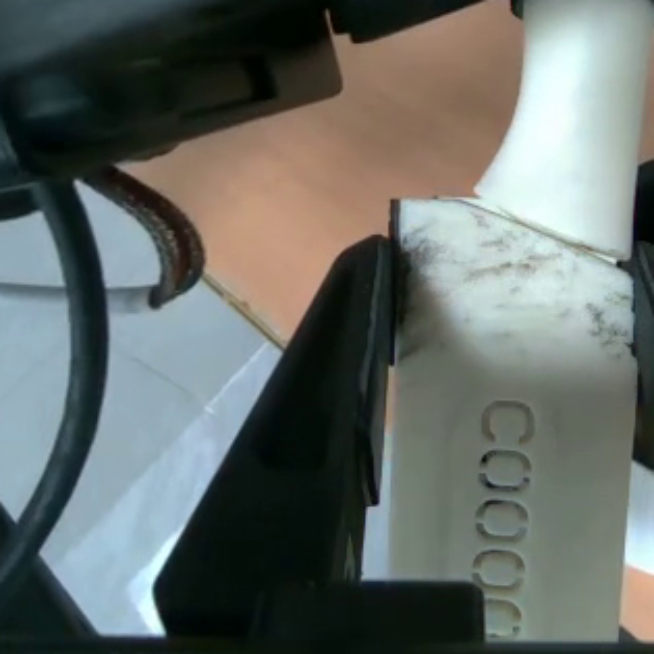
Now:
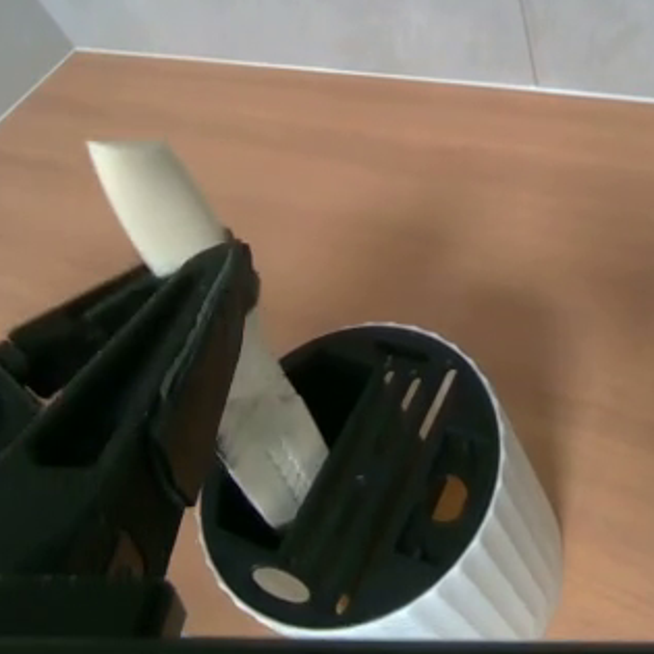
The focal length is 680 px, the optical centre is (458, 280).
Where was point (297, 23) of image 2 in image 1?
out of view
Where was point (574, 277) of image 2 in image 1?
out of view
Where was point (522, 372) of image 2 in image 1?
out of view
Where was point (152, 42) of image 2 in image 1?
out of view
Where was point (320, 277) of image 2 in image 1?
hidden
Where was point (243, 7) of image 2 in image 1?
out of view
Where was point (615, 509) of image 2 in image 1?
out of view
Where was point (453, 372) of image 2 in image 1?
out of view
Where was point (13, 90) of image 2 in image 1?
out of view
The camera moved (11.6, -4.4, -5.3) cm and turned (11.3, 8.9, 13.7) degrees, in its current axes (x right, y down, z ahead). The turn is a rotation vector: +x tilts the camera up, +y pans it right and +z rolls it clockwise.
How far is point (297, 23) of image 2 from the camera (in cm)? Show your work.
In image 1: out of view, so can't triangulate
Estimated depth ≈ 85.2 cm
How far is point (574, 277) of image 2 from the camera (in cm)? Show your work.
In image 1: out of view, so can't triangulate
Estimated depth ≈ 60.6 cm
